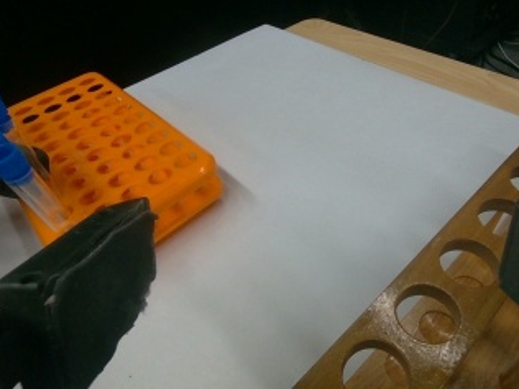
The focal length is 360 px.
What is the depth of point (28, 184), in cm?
19.4
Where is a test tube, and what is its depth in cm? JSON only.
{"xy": [4, 160], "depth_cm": 17.8}
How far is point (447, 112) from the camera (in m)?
0.350
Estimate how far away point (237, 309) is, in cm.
23.3
